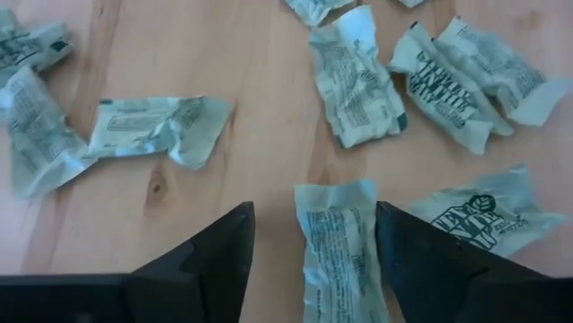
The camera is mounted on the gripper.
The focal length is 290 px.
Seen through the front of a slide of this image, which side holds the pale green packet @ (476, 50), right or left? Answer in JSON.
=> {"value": "right"}
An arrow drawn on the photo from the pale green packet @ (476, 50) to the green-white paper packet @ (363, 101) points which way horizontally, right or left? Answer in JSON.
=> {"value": "left"}
